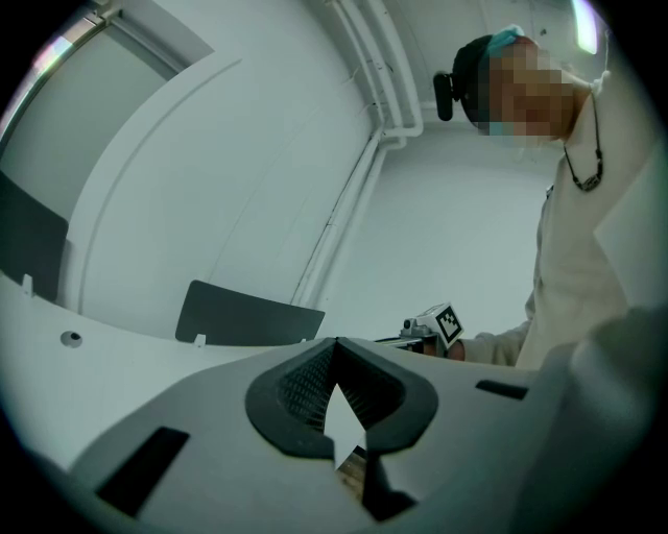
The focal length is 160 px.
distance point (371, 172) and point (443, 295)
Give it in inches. About 51.0 in, straight-line.
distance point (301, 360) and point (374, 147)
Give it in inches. About 68.8 in, straight-line.
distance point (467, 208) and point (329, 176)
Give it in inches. About 42.6 in, straight-line.
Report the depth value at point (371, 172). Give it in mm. Estimated at 1439 mm.
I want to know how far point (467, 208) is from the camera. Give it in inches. Approximately 38.5 in.
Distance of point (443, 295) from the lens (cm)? It's about 87.5 cm away.
